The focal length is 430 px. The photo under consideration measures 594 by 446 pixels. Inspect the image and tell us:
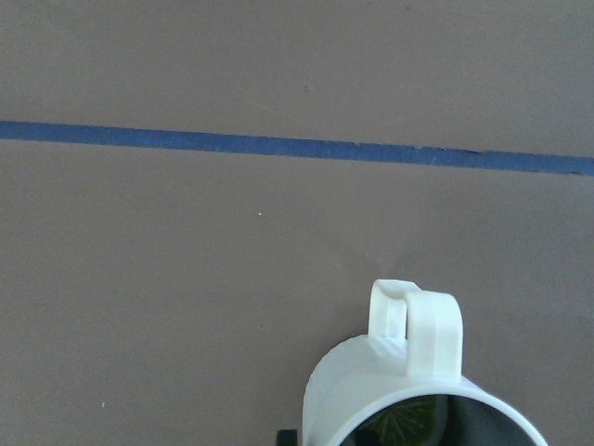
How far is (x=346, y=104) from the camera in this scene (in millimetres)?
237

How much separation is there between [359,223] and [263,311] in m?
0.071

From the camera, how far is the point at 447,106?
0.237 meters

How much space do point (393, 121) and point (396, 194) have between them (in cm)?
4.0

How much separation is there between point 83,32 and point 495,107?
23.1 centimetres

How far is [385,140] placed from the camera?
0.236 metres

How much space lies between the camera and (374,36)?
0.239 metres

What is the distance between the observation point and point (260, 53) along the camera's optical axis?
0.238 m

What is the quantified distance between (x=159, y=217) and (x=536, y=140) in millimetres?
211

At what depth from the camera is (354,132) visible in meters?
0.236

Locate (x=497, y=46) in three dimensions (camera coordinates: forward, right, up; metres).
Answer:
(0.239, 0.111, 0.099)

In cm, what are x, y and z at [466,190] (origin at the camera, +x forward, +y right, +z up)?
(23.5, 9.2, 1.9)

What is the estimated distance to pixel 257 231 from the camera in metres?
0.234

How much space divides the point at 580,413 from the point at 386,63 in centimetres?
21.6

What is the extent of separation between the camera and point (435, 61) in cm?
23.8

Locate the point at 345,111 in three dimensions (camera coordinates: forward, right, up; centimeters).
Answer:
(23.7, 2.6, 6.2)

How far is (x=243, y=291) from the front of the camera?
9.16 inches

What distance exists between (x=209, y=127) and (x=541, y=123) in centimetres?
18.3
